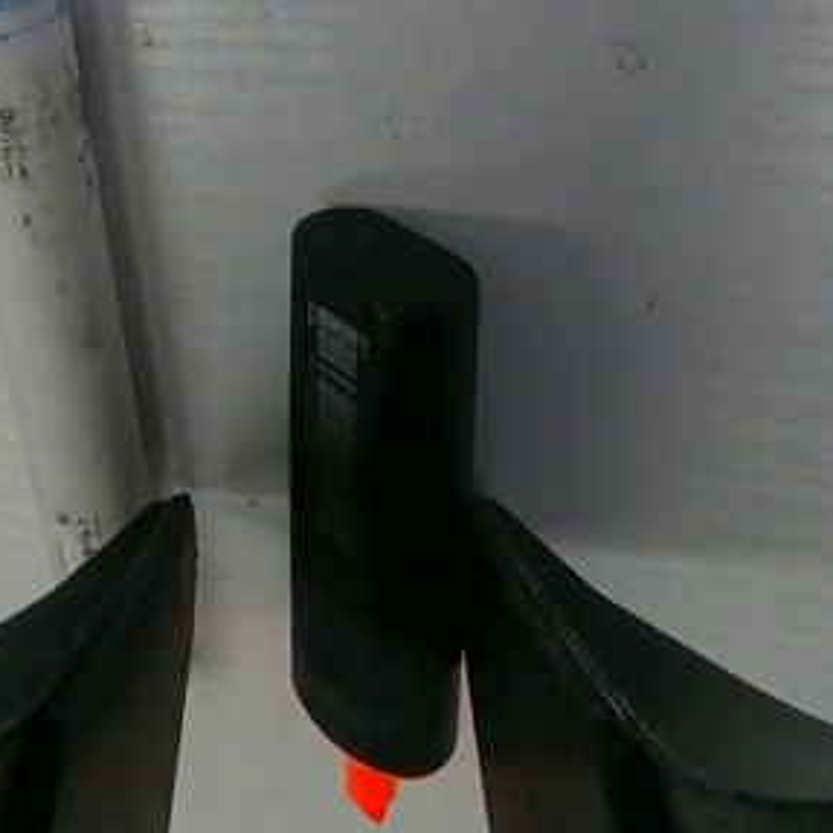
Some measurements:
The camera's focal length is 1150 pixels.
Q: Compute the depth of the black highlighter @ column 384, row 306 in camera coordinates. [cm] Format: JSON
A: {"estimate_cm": 11.4}
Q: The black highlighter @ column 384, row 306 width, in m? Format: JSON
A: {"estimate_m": 0.020}
